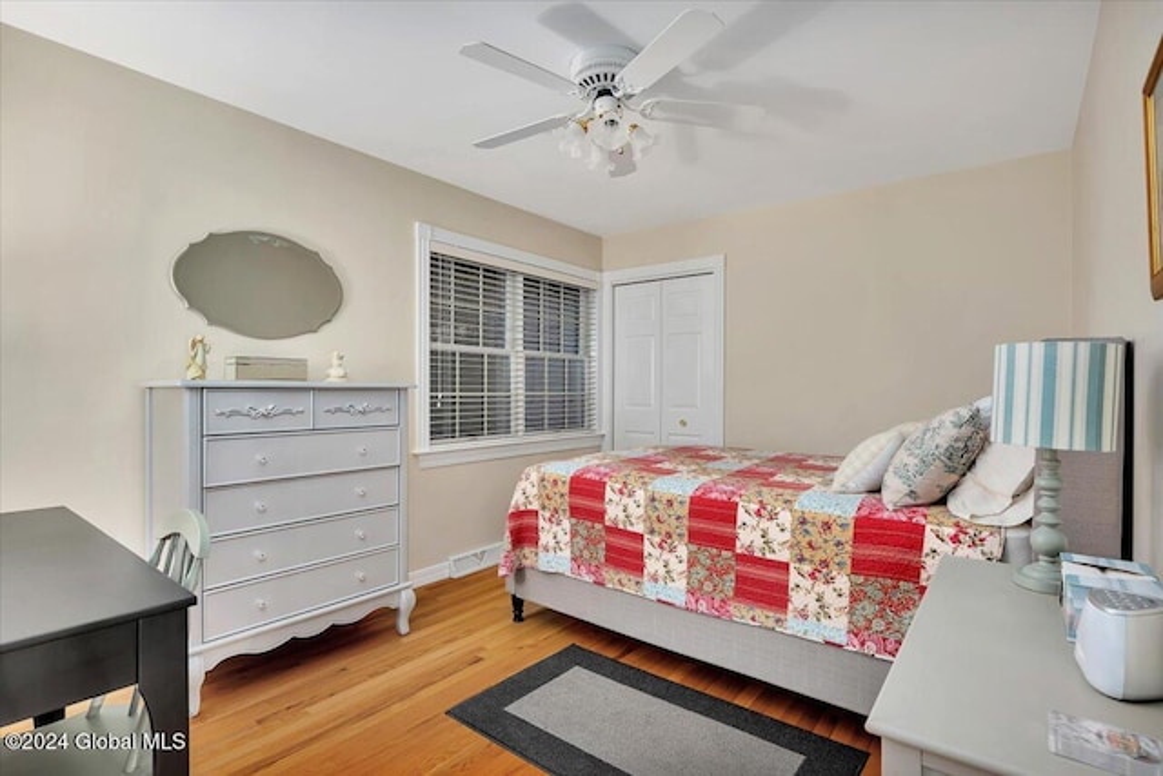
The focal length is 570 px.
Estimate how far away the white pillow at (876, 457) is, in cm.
214.8
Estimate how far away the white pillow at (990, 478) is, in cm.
178.5
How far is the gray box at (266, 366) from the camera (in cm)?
241.6
